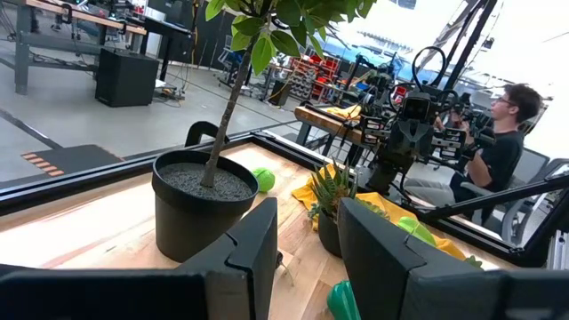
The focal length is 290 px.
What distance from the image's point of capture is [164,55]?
3967 millimetres

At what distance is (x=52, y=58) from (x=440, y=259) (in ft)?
14.093

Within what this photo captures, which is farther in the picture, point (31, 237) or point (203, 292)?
point (31, 237)

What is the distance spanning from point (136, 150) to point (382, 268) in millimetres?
2623

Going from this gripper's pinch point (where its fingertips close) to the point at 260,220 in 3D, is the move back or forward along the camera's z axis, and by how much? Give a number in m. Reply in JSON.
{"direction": "back", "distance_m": 0.026}

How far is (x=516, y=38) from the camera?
3527 mm

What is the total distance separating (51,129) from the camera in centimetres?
222.7

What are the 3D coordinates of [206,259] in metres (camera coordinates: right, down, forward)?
(-0.017, 0.021, 0.062)

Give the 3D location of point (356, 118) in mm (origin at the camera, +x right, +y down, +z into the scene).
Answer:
(494, -311, 2045)

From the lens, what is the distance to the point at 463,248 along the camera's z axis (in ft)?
2.112

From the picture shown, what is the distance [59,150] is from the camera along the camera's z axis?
2.020m

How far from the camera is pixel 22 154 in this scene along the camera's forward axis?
72.56 inches

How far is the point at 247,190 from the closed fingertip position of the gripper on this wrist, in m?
0.253

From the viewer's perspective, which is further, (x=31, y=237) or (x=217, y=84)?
(x=217, y=84)

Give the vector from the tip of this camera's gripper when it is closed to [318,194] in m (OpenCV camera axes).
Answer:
(0.039, 0.029, 0.325)

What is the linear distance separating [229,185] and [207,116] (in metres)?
3.750

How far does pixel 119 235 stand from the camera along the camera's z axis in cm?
33.0

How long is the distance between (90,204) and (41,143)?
2.248 metres

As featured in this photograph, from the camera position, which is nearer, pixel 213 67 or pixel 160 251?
pixel 160 251

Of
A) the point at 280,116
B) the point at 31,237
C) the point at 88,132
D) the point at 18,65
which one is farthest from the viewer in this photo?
the point at 280,116

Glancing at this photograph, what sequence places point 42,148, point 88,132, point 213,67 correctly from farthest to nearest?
point 213,67 > point 88,132 > point 42,148

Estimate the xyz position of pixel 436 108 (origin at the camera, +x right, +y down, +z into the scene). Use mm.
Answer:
(299, -108, 568)

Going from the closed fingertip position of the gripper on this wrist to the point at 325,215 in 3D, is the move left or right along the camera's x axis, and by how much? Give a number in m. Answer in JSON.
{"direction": "right", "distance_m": 0.049}

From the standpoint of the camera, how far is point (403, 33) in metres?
4.047

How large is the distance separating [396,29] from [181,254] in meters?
4.571

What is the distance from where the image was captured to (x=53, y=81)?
3205 mm

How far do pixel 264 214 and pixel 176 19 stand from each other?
4588 millimetres
